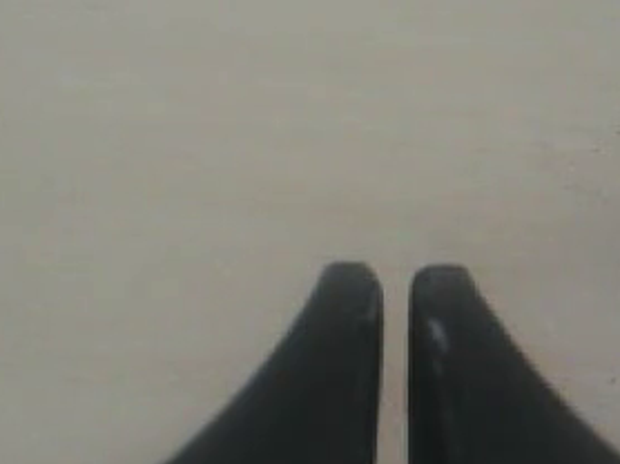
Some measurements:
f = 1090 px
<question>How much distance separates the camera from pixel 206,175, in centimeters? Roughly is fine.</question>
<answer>44 centimeters</answer>
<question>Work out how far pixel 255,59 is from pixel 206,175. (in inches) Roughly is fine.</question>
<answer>4 inches</answer>
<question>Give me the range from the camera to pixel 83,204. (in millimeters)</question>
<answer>430 millimeters</answer>
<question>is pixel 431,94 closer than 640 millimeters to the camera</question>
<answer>Yes</answer>
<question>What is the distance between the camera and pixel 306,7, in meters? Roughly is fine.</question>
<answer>0.55 meters</answer>
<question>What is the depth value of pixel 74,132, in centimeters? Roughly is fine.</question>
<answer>47 centimeters</answer>
